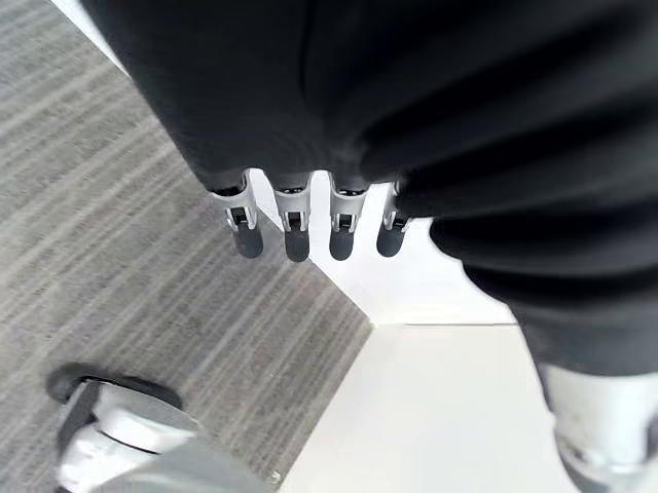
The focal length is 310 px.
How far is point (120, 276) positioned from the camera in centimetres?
50.9

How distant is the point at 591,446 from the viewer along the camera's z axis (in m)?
0.117

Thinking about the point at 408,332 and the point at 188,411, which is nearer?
the point at 188,411

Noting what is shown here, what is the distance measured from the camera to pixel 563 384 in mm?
105

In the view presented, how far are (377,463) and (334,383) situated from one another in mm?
208

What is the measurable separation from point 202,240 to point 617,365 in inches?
23.51

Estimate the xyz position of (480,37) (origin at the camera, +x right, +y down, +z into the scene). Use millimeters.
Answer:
(21, -32, 46)

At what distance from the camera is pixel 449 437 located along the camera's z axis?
1.384ft

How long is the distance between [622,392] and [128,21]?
0.507 feet

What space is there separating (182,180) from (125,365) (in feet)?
1.083

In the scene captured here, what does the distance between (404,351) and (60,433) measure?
53.3 cm

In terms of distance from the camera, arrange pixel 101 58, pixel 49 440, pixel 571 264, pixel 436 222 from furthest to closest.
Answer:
pixel 101 58, pixel 49 440, pixel 436 222, pixel 571 264

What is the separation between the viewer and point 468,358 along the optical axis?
0.486 m

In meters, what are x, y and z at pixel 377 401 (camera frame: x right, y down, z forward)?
(0.072, 0.263, 0.562)

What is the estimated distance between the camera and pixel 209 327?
0.564 metres

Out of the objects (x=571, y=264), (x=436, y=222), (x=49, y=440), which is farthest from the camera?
(x=49, y=440)

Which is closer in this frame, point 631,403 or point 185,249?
point 631,403

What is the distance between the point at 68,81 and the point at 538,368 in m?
0.728

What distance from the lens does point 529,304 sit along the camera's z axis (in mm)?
80

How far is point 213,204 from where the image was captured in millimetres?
600

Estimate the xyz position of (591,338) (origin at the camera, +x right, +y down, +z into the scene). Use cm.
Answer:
(7.1, 2.3, 8.7)

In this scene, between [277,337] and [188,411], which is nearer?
[188,411]

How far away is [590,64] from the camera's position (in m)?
0.044
